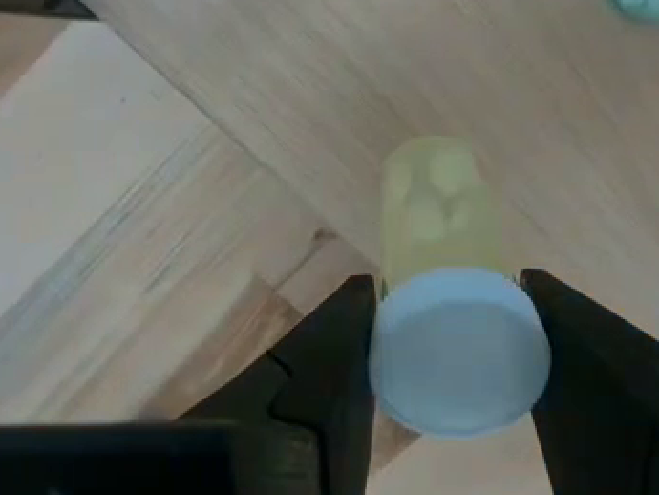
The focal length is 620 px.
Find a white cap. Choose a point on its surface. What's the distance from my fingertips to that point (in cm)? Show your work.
Where the fingertips would meet: at (443, 304), depth ≈ 11.0 cm
White cap: at (459, 364), depth ≈ 8.8 cm
Forward = object depth − fingertip depth = 8.8 − 11.0 = -2.2 cm
Right of the fingertips ≈ 0.0 cm
Down from the fingertips ≈ 0.5 cm
Total distance = √(forward² + right² + down²) = √((-2.2)² + 0.0² + 0.5²) = 2.3 cm
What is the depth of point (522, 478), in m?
0.229
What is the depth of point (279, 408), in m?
0.061
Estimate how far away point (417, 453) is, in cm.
22.3
